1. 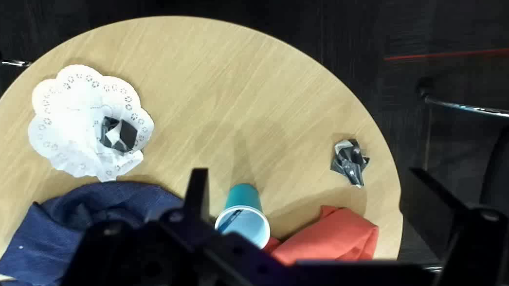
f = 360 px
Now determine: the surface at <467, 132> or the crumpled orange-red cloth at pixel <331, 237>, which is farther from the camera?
The surface at <467, 132>.

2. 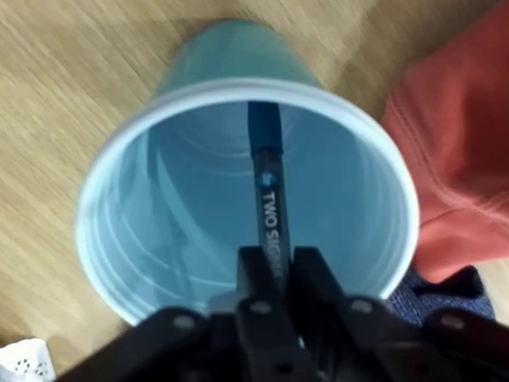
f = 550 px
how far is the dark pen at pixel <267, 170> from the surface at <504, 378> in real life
About 8.4 cm.

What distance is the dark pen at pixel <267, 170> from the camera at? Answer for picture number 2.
About 17.0 cm.

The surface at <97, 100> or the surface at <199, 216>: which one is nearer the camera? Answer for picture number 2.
The surface at <199, 216>.

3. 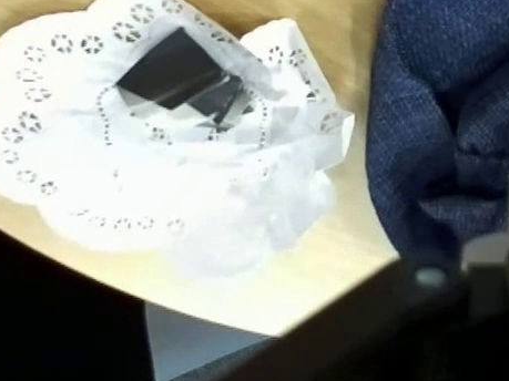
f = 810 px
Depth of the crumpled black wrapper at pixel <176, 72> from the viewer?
About 44.4 cm.

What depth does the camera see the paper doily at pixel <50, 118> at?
About 50.5 cm.

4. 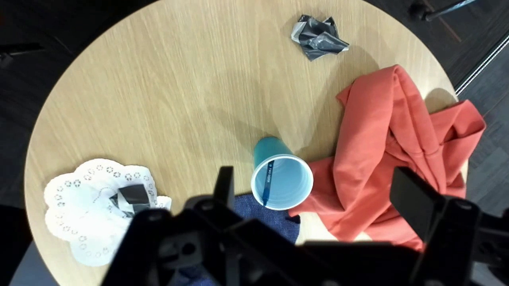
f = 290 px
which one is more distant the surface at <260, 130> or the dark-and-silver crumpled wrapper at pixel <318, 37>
The surface at <260, 130>.

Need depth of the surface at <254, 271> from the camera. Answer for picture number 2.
About 15.1 cm.

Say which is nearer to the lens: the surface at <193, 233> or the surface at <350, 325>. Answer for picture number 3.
The surface at <350, 325>.

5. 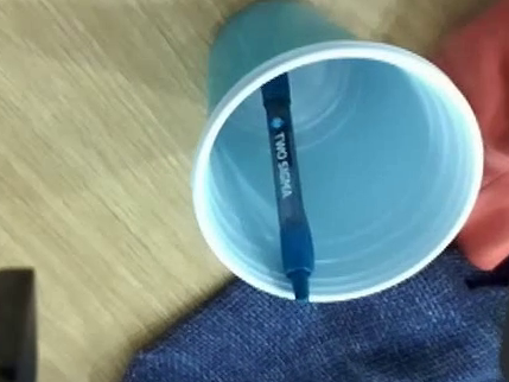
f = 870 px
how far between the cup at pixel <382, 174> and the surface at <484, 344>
About 15.1 cm.

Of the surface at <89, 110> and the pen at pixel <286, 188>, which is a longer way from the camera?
The surface at <89, 110>.

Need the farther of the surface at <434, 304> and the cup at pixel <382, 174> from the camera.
The surface at <434, 304>.

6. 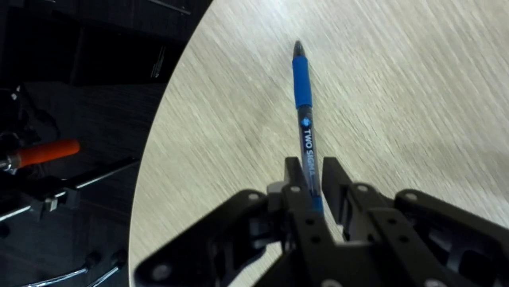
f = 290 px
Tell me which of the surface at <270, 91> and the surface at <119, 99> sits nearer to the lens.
The surface at <270, 91>.

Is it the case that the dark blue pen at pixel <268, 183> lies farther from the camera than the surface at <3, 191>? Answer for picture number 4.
No.

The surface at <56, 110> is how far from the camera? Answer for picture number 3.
About 50.1 cm.

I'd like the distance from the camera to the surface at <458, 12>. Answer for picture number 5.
About 40.2 cm.

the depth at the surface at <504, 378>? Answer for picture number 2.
About 11.3 cm.

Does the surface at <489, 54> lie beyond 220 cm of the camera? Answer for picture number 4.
No.

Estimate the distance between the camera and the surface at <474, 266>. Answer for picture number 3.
About 13.1 cm.

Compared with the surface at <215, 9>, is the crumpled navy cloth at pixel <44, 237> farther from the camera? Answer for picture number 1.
No.

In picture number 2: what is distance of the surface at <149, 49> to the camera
About 24.3 cm.

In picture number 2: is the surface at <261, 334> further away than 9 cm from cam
Yes.

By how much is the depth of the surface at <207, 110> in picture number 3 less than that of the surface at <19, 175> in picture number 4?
88.4 cm.

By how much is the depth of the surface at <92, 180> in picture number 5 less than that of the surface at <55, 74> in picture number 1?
22.1 cm.

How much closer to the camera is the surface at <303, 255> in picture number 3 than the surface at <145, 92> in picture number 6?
44.9 cm.

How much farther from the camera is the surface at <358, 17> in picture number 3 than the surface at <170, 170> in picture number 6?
19.1 cm.

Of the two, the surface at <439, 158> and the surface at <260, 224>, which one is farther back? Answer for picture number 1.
The surface at <439, 158>.

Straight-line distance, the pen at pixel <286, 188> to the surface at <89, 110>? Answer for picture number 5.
About 12.0 cm.

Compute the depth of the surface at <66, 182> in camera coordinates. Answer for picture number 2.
About 27.7 cm.

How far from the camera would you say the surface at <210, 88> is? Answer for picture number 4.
About 49.8 cm.

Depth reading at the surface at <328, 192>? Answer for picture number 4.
About 54.4 cm.

